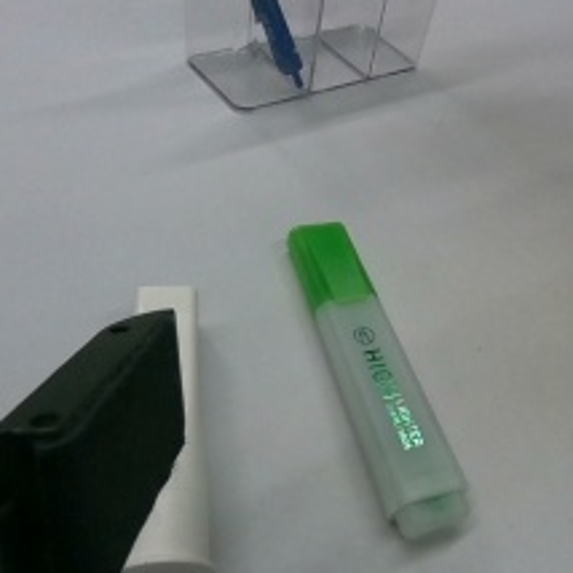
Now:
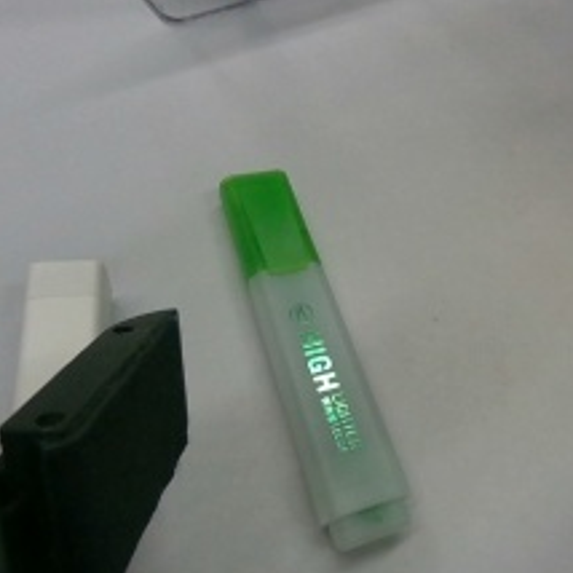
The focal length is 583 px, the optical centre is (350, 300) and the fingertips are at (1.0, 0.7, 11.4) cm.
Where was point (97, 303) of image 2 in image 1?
[194, 320]
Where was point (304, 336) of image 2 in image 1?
[368, 353]
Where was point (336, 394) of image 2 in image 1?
[398, 401]
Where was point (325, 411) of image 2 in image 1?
[389, 415]
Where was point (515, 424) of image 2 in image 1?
[558, 439]
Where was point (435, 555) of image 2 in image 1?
[493, 550]
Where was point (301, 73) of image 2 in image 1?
[350, 150]
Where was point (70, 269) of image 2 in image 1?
[171, 293]
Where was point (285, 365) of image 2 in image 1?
[351, 378]
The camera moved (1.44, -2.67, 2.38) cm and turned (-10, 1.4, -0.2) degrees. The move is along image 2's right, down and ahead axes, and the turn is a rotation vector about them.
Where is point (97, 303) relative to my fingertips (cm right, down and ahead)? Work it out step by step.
Match in image 1: (194, 320)
Lens distortion: small
With the camera's turn undone = (194, 320) rotated by (10, -1.4, 0.2) degrees = (177, 217)
Disparity in y = 217 - 303 = -86 px
Pixels from centre = 217 - 300 = -83 px
Depth = (focal length * move down - pixels from centre * move ahead) / disparity = (583 * (-2.67) - (-83) * 2.38) / (-86) = (-1556.61 - (-197.54)) / (-86) = -1359.07 / (-86) = 15.8 cm
Right of the camera = (x - centre x) * depth / focal length = (97 - 350) * 15.8 / 583 = -6.9 cm
Down from the camera = (y - centre y) * depth / focal length = (303 - 300) * 15.8 / 583 = 0.1 cm
From the fingertips = (right, down, depth) - fingertips = (-6.9, 0.1, 15.8) - (1.0, 0.7, 11.4) = (-7.9, -0.6, 4.4) cm
Would the fingertips close on that exact spot? no
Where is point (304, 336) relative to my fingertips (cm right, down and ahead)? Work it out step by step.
Match in image 1: (368, 353)
Lens distortion: small
With the camera's turn undone = (368, 353) rotated by (10, -1.4, 0.2) degrees = (354, 251)
Disparity in y = 251 - 336 = -85 px
Pixels from centre = 251 - 300 = -49 px
Depth = (focal length * move down - pixels from centre * move ahead) / disparity = (583 * (-2.67) - (-49) * 2.38) / (-85) = (-1556.61 - (-116.62)) / (-85) = -1439.99 / (-85) = 16.9 cm
Right of the camera = (x - centre x) * depth / focal length = (304 - 350) * 16.9 / 583 = -1.3 cm
Down from the camera = (y - centre y) * depth / focal length = (336 - 300) * 16.9 / 583 = 1.0 cm
From the fingertips = (right, down, depth) - fingertips = (-1.3, 1.0, 16.9) - (1.0, 0.7, 11.4) = (-2.3, 0.3, 5.5) cm
Would the fingertips close on that exact spot? no
